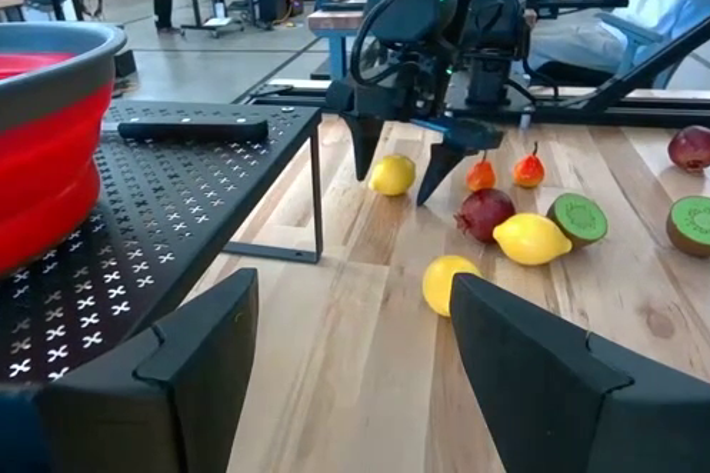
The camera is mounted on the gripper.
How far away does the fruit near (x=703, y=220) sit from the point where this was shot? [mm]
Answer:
380
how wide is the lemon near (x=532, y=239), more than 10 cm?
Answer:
no
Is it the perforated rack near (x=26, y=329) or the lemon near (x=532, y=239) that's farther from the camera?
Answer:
lemon
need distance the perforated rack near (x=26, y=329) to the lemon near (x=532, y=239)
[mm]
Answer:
351
